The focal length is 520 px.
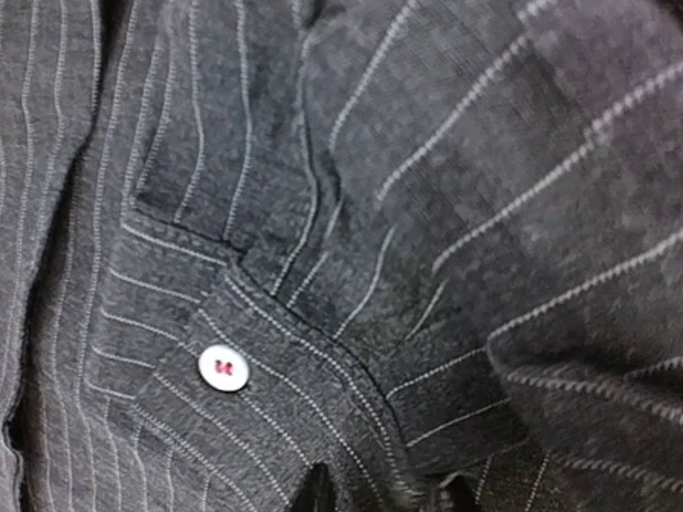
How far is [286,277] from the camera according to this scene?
0.360 feet

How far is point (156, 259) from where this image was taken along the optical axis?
0.396 feet

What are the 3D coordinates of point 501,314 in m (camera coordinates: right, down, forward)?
(0.027, 0.010, 0.086)

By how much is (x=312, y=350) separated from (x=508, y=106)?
63 mm

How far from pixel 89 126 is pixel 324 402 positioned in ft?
0.306

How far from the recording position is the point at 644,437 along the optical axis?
68 millimetres

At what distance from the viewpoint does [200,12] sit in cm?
10.7

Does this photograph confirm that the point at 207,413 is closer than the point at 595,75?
No

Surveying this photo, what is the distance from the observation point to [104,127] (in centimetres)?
12.5

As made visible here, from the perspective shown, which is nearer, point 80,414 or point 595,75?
point 595,75

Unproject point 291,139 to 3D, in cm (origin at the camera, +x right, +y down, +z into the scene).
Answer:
(-1.1, -2.4, 10.7)

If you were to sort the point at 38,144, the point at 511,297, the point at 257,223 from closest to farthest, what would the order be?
the point at 511,297
the point at 257,223
the point at 38,144

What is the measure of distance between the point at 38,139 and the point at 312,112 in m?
0.088

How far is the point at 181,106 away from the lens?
113mm

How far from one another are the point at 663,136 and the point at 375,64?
0.051 metres

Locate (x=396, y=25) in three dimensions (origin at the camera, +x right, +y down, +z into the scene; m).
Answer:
(0.009, -0.040, 0.084)

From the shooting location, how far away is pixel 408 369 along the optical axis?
0.101 m

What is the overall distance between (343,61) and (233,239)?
1.79 inches

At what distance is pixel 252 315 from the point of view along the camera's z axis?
0.371 ft

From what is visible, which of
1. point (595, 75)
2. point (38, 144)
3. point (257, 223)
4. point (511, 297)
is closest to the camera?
point (595, 75)

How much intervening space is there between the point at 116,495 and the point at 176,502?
0.097 ft

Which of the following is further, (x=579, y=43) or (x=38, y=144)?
(x=38, y=144)

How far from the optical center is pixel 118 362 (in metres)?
0.130
